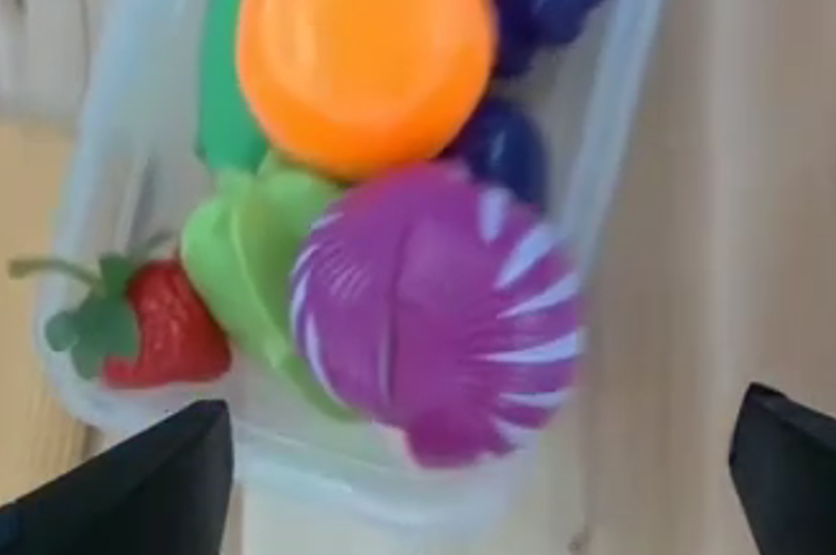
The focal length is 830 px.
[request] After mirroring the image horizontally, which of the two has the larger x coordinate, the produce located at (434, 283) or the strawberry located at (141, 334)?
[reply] the strawberry
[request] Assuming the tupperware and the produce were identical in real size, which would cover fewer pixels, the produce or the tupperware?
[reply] the tupperware
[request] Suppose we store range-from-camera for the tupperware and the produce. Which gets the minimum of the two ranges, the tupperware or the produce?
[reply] the produce
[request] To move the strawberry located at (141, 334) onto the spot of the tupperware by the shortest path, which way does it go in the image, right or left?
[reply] right
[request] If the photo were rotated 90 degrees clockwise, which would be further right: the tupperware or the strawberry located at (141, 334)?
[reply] the strawberry
